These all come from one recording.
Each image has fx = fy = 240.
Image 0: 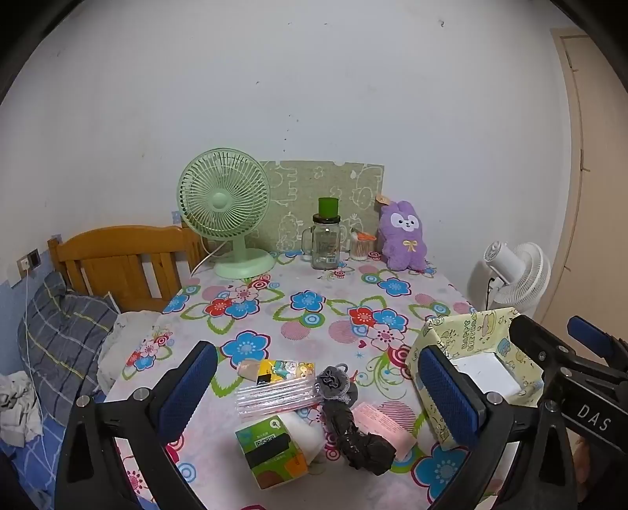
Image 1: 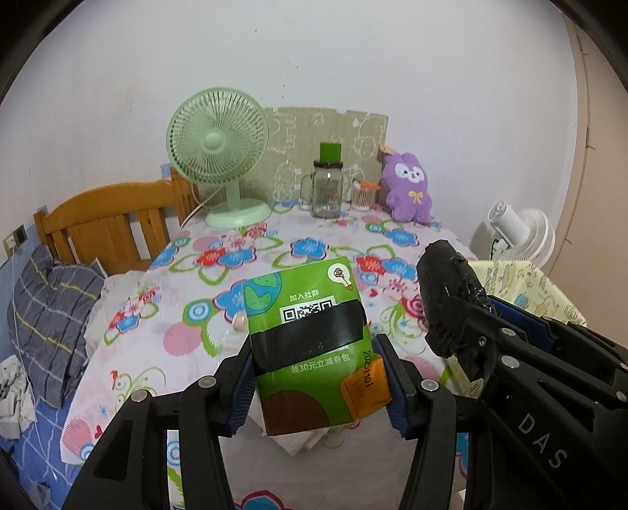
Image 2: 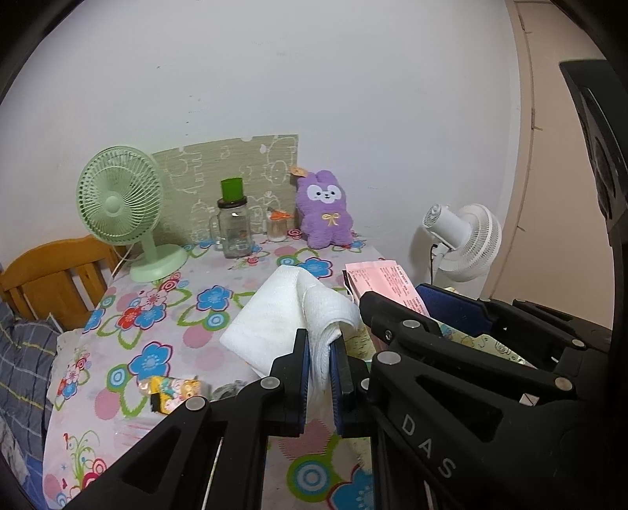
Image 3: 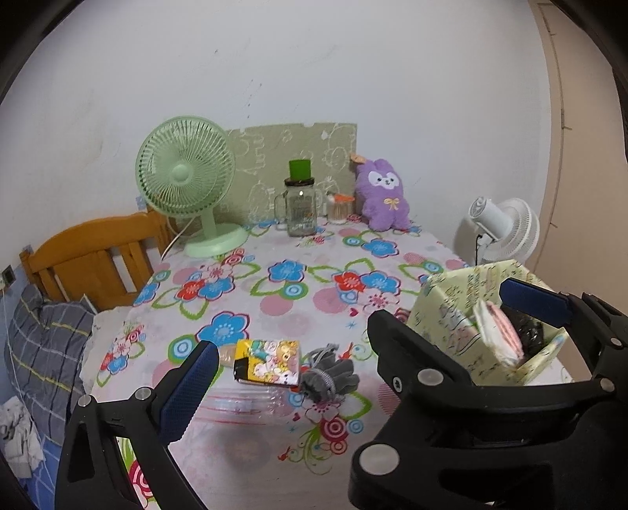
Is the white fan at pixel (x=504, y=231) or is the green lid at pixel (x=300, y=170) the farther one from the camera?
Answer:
Probably the white fan.
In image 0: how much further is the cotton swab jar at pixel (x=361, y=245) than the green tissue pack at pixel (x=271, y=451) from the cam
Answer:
Estimated 0.502 metres.
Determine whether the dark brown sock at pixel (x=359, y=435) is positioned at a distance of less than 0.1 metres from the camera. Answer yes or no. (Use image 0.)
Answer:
No.
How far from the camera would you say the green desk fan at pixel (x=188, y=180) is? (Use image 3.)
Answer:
0.392 metres.
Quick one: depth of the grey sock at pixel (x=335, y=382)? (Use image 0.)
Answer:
Estimated at 0.262 metres.
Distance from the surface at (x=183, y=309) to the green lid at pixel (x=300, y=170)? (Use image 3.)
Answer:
Estimated: 0.387 metres.
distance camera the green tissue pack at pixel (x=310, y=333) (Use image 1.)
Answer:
It's about 0.095 metres away.
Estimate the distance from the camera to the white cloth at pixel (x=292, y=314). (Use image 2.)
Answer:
It's 0.128 metres away.
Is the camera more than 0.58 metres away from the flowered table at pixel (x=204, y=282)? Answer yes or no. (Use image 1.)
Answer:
No.
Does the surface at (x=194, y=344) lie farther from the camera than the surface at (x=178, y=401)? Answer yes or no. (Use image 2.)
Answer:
Yes.
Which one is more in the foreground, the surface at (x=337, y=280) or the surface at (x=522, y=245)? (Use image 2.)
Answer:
The surface at (x=337, y=280) is nearer.
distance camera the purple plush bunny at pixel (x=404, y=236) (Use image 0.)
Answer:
About 0.644 metres from the camera.
